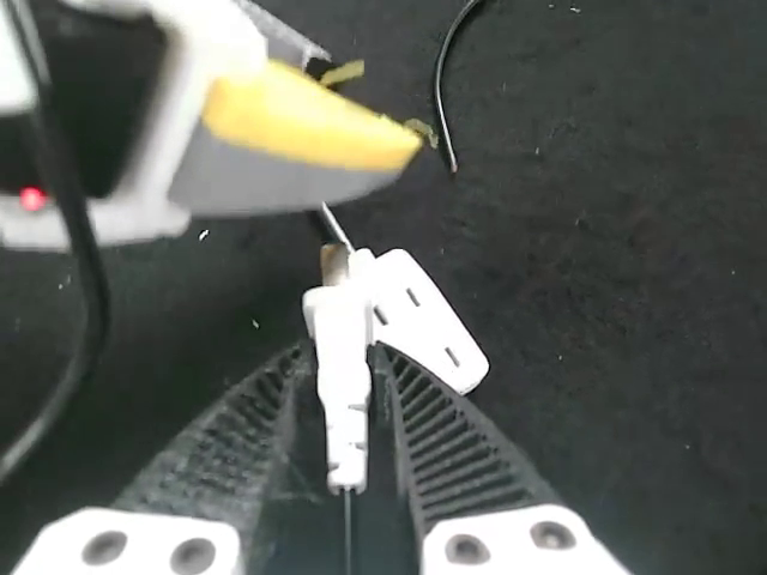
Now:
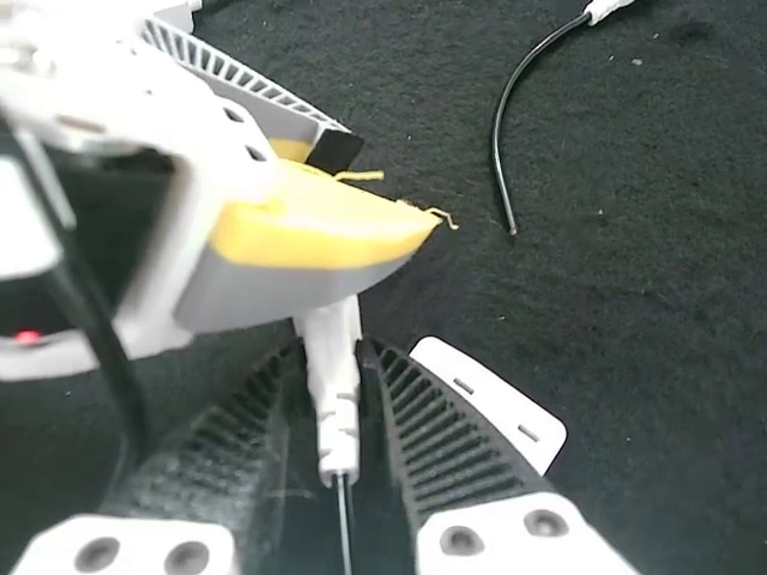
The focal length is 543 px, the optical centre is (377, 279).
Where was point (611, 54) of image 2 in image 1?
[551, 3]
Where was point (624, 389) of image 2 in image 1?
[558, 310]
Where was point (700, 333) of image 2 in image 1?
[630, 258]
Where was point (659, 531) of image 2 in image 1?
[590, 437]
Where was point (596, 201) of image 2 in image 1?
[534, 138]
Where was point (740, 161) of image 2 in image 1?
[671, 100]
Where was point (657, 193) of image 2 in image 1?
[592, 131]
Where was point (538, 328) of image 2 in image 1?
[478, 257]
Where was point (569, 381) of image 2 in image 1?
[507, 304]
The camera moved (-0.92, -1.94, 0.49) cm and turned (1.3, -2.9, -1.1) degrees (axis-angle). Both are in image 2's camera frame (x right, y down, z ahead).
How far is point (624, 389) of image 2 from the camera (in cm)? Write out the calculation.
Same point in image 1: (558, 310)
Lens distortion: small
Without the rotation = (558, 310) rotated by (-1.3, 2.9, 1.1) degrees = (589, 327)
Disparity in y = 327 − 389 = -62 px
Pixels from centre = 327 − 279 = 48 px
Depth = (focal length × move down − pixels from centre × move ahead) / disparity = (543 × (-1.94) − 48 × 0.49) / (-62) = (-1053.42 − 23.52) / (-62) = -1076.94 / (-62) = 17.4 cm
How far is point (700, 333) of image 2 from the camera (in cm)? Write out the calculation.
Same point in image 1: (630, 258)
Lens distortion: small
Without the rotation = (630, 258) rotated by (-1.3, 2.9, 1.1) degrees = (664, 275)
Disparity in y = 275 − 333 = -58 px
Pixels from centre = 275 − 279 = -4 px
Depth = (focal length × move down − pixels from centre × move ahead) / disparity = (543 × (-1.94) − (-4) × 0.49) / (-58) = (-1053.42 − (-1.96)) / (-58) = -1051.46 / (-58) = 18.1 cm
